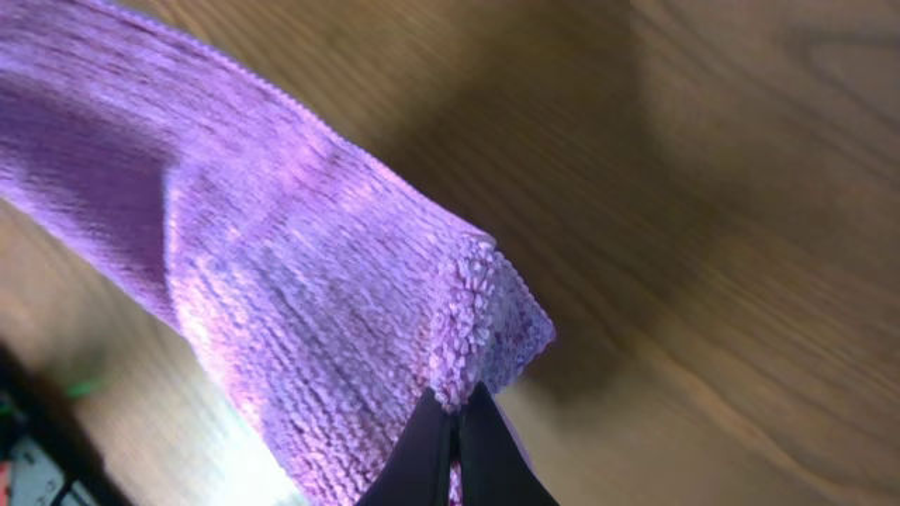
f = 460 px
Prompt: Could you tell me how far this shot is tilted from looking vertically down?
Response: 14 degrees

